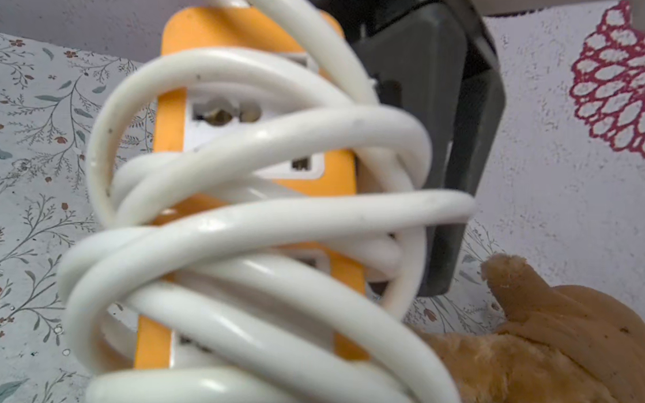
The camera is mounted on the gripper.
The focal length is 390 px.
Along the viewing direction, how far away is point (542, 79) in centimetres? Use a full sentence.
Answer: Point (542, 79) is at a depth of 65 cm.
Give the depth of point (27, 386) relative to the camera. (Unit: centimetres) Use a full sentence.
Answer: From where the picture was taken, point (27, 386) is about 21 cm away.
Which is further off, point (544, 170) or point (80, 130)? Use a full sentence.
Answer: As for point (544, 170) and point (80, 130), the farther away is point (544, 170).
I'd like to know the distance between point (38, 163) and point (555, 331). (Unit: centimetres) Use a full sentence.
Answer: The real-world distance between point (38, 163) and point (555, 331) is approximately 48 cm.
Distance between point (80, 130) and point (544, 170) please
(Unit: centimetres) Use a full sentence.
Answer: The estimated distance from point (544, 170) to point (80, 130) is 63 cm.
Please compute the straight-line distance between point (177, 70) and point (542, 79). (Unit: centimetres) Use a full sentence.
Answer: A straight line from point (177, 70) to point (542, 79) would be 68 cm long.
